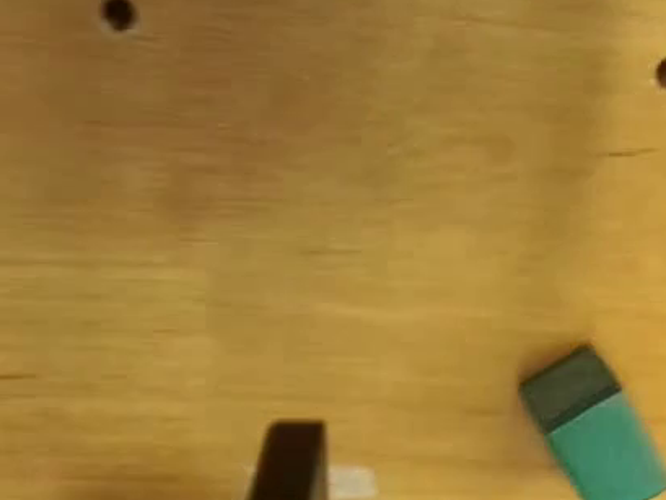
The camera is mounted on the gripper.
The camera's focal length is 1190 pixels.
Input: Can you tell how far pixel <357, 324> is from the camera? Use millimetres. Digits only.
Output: 372
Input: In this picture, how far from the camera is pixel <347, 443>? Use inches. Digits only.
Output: 15.1
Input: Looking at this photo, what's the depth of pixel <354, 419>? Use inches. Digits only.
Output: 15.0
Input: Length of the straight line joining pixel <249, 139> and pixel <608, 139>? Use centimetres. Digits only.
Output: 10.7
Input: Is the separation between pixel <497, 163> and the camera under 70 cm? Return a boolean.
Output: true
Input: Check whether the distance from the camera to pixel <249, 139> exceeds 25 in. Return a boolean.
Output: false
